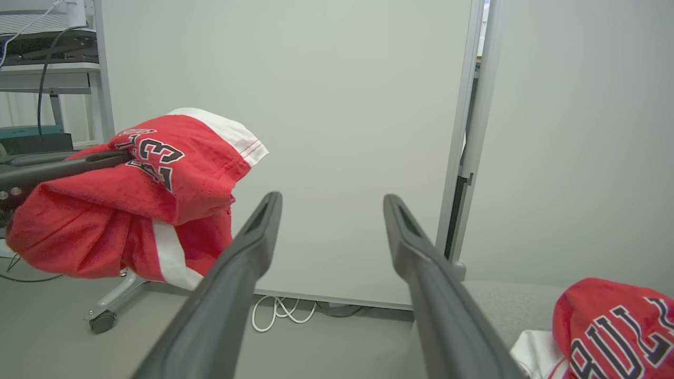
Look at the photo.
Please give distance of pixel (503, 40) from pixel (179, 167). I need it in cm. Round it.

I'd say 72 cm.

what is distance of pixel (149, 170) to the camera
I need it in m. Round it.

0.16 m from the camera.

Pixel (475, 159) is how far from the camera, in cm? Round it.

It's about 66 cm away.

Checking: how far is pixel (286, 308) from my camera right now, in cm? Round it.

Around 87 cm.

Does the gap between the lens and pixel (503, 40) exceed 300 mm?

Yep.

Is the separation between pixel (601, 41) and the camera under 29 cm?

Nope.

